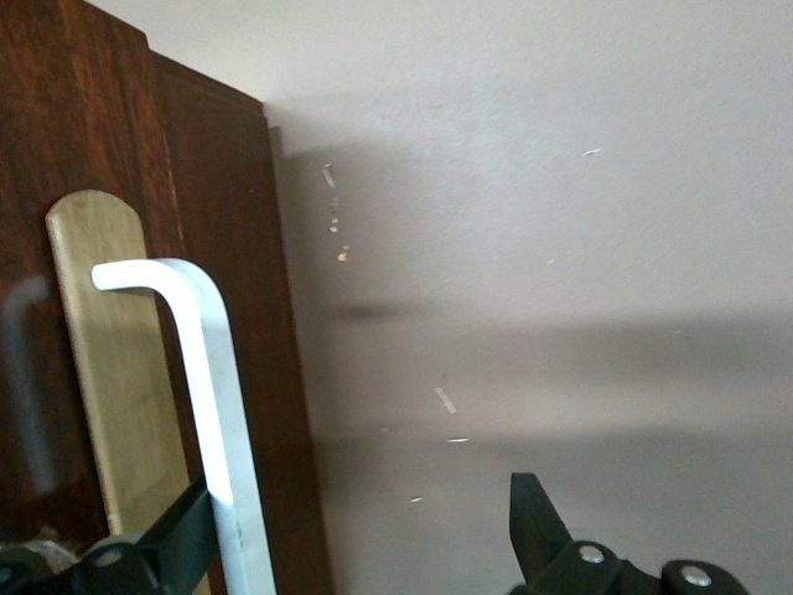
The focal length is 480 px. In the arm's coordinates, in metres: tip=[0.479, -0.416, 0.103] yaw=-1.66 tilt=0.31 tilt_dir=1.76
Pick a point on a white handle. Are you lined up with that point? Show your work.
White handle: pixel (191, 294)
Going straight down, the gripper lands at: (440, 380)
Offset right in the picture ≈ -0.031 m
Offset up in the picture ≈ 0.071 m
Picture right, in the arm's axes = (cos(yaw), sin(yaw)) = (cos(-1.66), sin(-1.66)) = (-0.089, -0.996)
Picture up, in the arm's axes = (-sin(yaw), cos(yaw)) = (0.996, -0.089)
Move = offset right * picture right + offset up * picture up = -0.031 * (-0.089, -0.996) + 0.071 * (0.996, -0.089) = (0.073, 0.025) m
New position = tip + move = (0.479, -0.416) + (0.073, 0.025) = (0.552, -0.391) m
Length of the move = sqrt(0.073^2 + 0.025^2) = 0.077 m
Lined up (within 0.02 m)? 0.077 >= 0.02, so no
